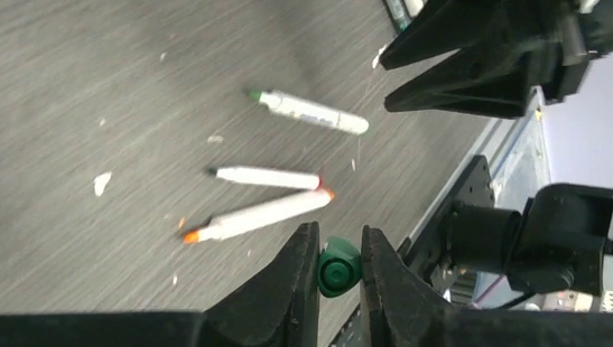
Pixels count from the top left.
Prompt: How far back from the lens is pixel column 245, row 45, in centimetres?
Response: 28cm

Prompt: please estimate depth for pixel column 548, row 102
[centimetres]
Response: 25cm

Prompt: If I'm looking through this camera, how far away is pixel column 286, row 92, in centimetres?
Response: 30cm

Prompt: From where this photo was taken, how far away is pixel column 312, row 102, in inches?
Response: 12in

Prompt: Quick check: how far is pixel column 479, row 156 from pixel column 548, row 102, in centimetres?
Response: 27cm

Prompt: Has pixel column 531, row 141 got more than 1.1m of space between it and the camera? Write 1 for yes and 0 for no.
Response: 0

